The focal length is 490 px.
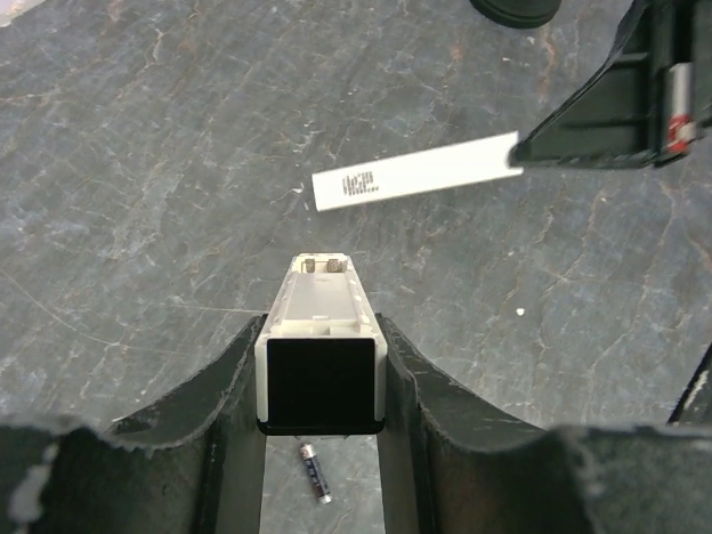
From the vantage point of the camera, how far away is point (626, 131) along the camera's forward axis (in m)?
0.313

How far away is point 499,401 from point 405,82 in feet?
1.072

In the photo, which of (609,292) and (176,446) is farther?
(609,292)

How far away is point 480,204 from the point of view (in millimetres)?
475

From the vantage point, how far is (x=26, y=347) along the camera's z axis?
14.31 inches

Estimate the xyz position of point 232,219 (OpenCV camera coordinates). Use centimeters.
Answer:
(-11.0, -4.2, 42.9)

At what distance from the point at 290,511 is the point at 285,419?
0.948ft

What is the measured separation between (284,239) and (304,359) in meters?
0.329

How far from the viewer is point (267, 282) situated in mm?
414

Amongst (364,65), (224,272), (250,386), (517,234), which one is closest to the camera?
(250,386)

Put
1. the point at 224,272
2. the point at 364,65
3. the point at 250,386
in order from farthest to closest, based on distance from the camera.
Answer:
the point at 364,65 > the point at 224,272 > the point at 250,386

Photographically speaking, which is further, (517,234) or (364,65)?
(364,65)

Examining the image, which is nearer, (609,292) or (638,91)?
(638,91)

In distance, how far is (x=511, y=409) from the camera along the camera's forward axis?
411 millimetres

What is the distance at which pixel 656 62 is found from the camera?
29.6cm

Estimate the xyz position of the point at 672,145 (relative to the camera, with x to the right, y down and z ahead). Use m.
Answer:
(0.182, -0.070, 0.290)

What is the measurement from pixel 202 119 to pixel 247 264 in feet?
0.507

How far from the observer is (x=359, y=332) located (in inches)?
4.42

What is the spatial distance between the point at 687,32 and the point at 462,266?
22.9cm

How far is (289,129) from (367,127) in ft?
0.255

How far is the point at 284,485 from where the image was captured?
361mm

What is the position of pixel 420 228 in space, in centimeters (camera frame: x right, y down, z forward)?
(5.8, -3.5, 45.6)

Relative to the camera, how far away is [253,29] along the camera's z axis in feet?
1.667
